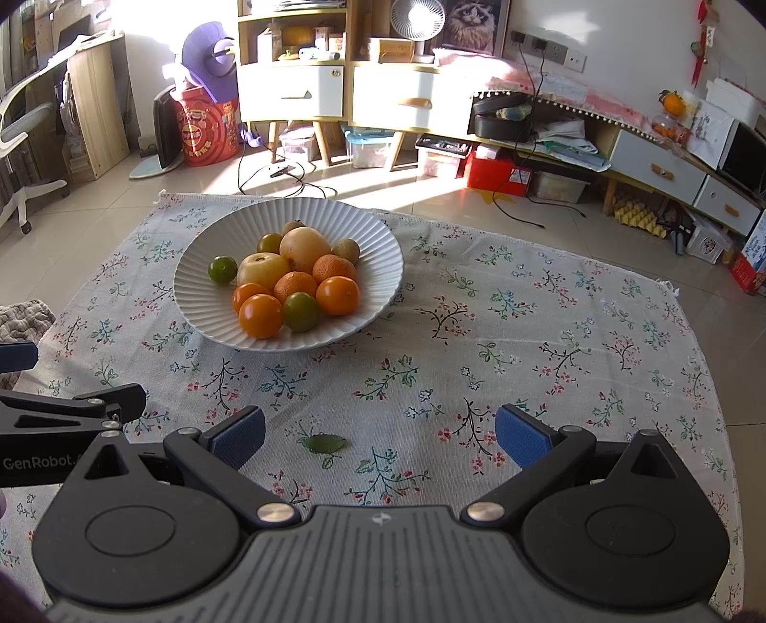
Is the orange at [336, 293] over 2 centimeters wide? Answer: yep
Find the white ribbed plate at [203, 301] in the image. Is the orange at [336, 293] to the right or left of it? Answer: right
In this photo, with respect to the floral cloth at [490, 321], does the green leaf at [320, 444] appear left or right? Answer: left
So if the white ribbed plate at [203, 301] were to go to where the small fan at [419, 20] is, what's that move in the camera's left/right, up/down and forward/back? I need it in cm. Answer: right: 27.7 centimeters, up: 95.6 centimeters, forward: 54.4 centimeters
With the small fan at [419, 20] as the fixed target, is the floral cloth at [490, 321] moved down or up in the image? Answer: up
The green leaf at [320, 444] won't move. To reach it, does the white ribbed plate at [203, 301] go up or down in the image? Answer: down
